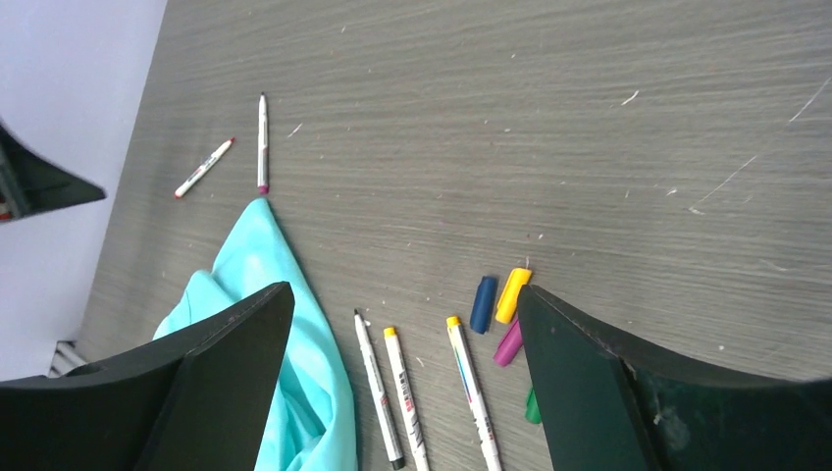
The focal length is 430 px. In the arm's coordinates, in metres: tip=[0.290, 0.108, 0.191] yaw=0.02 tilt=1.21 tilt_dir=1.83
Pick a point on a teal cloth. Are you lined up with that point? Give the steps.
Teal cloth: at (307, 444)
Where the gripper would land, going straight down: (544, 323)
Gap right in the picture ≈ -0.193 m
Gap up in the picture ≈ -0.091 m
Picture right, in the arm's axes = (cos(yaw), sin(yaw)) = (cos(0.02), sin(0.02)) = (1.000, 0.020)
Picture up, in the arm's axes = (-sin(yaw), cos(yaw)) = (-0.020, 1.000)
Move = gap right * picture right + gap up * picture up = -0.193 * (1.000, 0.020) + (-0.091) * (-0.020, 1.000) = (-0.191, -0.095) m
Target = tip + move = (0.290, 0.108) + (-0.191, -0.095) = (0.099, 0.013) m
Length of the move = sqrt((-0.191)^2 + (-0.095)^2) = 0.213 m
Lined up (within 0.02 m)? 0.213 >= 0.02, so no
